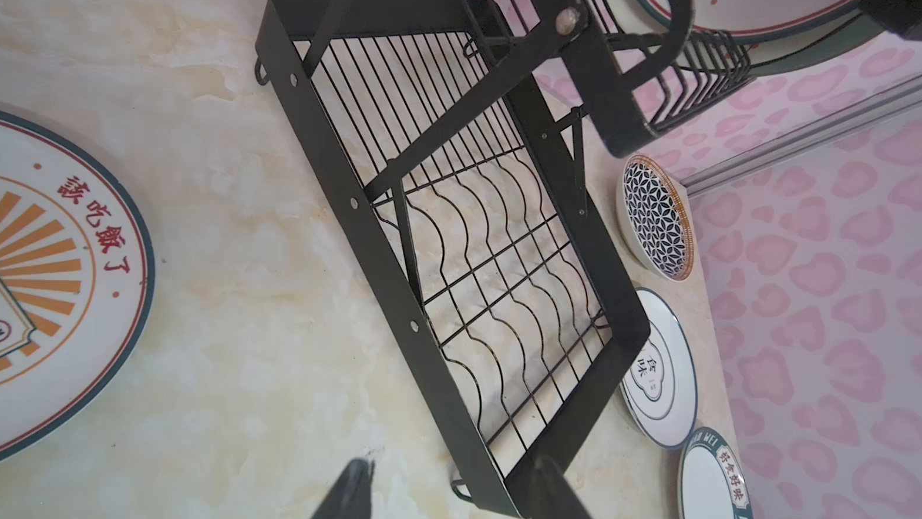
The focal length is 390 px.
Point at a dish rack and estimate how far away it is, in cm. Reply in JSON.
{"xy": [387, 110], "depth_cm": 39.7}
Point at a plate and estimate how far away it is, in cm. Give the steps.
Position in the image: (26, 257)
Edge pixels: (26, 121), (26, 445)
Apparent span = 445 - 121 = 324 px
True span ≈ 16.6 cm
Depth = focal length * true span / apparent span = 390 * 16.6 / 324 = 20.0 cm
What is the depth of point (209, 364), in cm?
25.8
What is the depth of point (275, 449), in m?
0.267
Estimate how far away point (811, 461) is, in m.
0.631
